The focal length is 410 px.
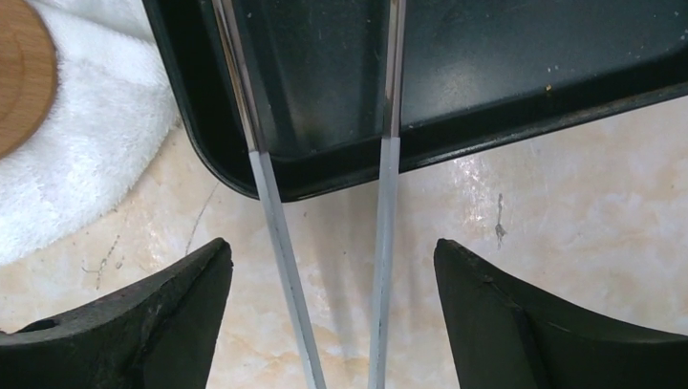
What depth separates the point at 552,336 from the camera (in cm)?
6.9

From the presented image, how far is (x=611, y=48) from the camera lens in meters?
0.178

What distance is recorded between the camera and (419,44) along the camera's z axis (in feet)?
0.594

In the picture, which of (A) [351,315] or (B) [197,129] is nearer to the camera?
(B) [197,129]

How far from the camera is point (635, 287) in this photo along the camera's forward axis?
0.652 feet

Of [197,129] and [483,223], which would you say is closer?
[197,129]

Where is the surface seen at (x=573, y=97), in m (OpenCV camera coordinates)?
(0.098, -0.042, 0.174)

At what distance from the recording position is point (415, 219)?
7.75 inches

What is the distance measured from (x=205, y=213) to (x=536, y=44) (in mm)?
171

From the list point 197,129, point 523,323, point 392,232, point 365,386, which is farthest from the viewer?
point 365,386

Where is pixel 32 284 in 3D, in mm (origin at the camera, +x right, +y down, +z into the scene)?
(-160, 46, 212)

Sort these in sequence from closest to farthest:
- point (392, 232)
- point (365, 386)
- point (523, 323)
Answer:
point (523, 323) < point (392, 232) < point (365, 386)

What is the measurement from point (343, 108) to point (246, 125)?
4.4 centimetres

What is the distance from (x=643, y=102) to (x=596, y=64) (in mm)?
30

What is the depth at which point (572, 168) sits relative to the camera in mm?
189

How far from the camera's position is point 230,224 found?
20.1cm

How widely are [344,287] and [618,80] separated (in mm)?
154

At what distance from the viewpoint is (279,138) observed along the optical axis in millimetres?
191

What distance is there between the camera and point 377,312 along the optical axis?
20.1 cm

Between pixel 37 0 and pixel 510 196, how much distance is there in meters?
0.225

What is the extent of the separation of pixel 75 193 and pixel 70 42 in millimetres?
65

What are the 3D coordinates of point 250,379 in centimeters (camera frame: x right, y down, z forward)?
(-4.9, 9.7, 21.7)
